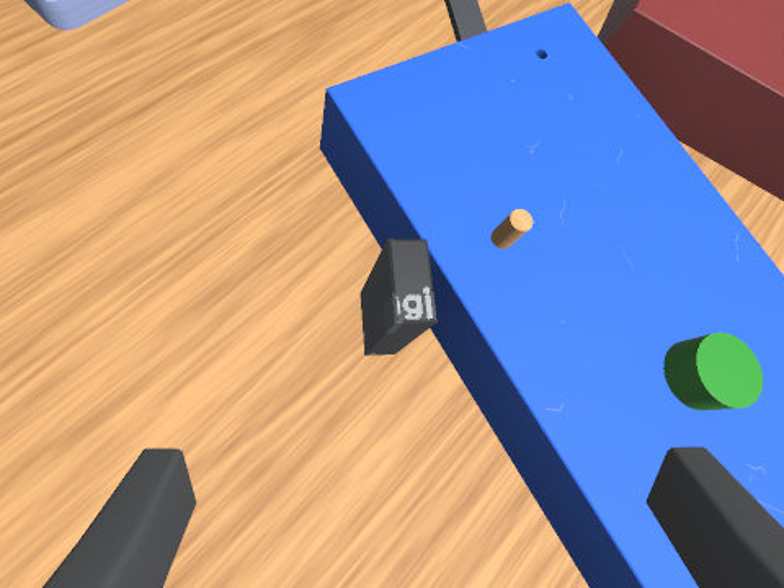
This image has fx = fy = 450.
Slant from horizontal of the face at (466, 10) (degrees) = 0°
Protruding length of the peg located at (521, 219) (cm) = 1.4 cm
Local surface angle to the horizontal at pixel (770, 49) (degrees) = 0°
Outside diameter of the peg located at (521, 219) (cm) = 0.7 cm
